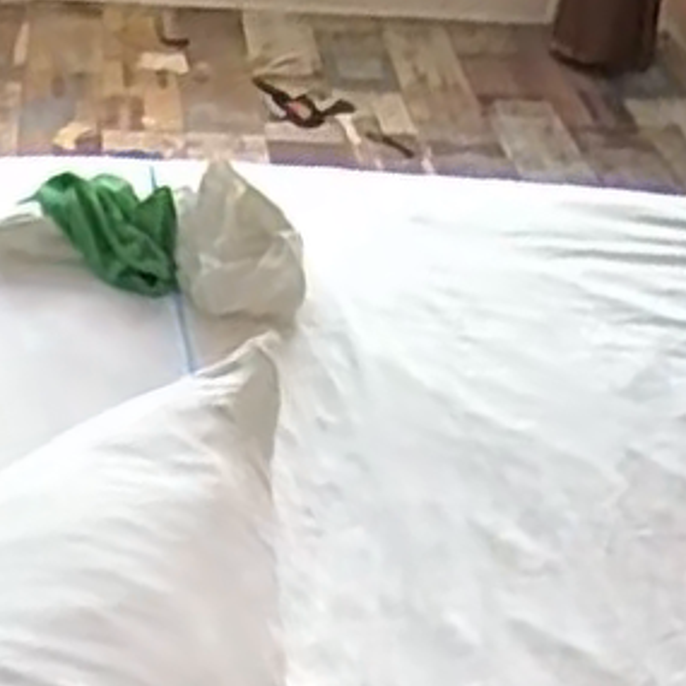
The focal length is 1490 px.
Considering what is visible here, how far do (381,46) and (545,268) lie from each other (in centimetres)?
143.6

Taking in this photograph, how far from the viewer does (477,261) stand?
1593 millimetres

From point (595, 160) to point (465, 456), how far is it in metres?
1.580

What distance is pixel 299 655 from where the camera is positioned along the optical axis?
1.087 metres

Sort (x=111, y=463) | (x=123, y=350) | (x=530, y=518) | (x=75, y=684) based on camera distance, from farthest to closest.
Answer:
1. (x=123, y=350)
2. (x=530, y=518)
3. (x=111, y=463)
4. (x=75, y=684)

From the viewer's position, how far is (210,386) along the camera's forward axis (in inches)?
33.82

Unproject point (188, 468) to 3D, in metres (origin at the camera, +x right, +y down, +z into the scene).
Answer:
(-0.080, 0.065, 0.773)

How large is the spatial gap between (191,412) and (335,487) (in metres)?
0.438

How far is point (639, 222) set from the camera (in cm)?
167.7

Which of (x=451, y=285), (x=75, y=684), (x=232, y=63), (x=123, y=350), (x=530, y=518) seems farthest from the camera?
(x=232, y=63)

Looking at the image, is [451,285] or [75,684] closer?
[75,684]

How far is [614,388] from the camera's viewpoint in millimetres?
1418

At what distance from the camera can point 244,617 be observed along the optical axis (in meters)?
0.695

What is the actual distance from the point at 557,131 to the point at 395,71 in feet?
1.083

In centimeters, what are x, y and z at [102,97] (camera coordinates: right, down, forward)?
(-45.1, -46.1, 275.3)

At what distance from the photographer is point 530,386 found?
1.407 metres

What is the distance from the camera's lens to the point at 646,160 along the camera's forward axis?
9.000 feet

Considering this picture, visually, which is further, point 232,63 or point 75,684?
point 232,63

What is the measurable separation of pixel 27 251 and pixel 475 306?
456mm

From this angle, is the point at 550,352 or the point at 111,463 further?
the point at 550,352

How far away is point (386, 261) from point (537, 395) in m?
0.243

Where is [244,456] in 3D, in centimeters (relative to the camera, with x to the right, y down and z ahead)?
(-5.4, 6.2, 81.9)

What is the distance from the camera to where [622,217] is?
1686 mm
